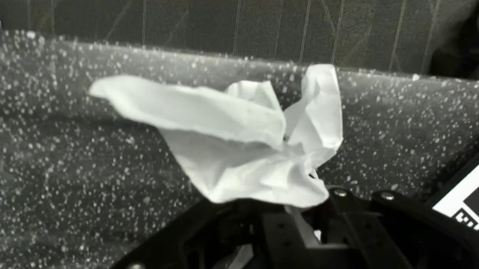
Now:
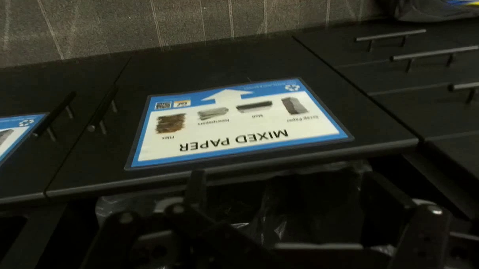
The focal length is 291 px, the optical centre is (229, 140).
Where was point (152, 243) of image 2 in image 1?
on the gripper
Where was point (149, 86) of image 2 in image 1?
hidden
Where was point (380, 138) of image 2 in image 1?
out of view
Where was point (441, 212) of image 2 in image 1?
on the gripper
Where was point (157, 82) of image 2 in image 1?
hidden
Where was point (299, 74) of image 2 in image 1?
hidden
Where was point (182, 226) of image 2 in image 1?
on the gripper
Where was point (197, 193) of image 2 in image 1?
on the gripper
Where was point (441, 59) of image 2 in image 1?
out of view
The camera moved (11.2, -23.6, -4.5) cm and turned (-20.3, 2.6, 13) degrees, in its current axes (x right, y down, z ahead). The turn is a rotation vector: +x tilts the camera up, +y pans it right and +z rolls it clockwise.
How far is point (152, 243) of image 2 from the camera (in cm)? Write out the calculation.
Match in image 1: it moves with the camera, so can't triangulate
Estimated depth ≈ 11.0 cm
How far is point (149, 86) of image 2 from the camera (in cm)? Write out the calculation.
Match in image 1: hidden, so can't triangulate
Estimated depth ≈ 59.3 cm
